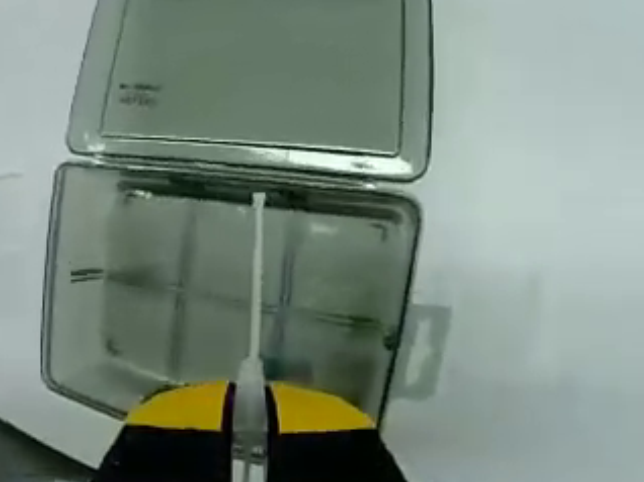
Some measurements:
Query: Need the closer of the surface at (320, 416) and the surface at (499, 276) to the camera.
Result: It's the surface at (320, 416).
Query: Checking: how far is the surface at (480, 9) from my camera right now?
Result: Close to 18.8 cm.
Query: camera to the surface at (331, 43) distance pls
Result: The surface at (331, 43) sits about 17.9 cm away.
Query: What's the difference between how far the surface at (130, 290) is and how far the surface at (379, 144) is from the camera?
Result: 5.1 cm, approximately.
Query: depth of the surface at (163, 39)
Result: Maybe 18.3 cm.
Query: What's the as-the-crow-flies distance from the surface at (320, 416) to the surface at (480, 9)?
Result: Around 20.1 cm.
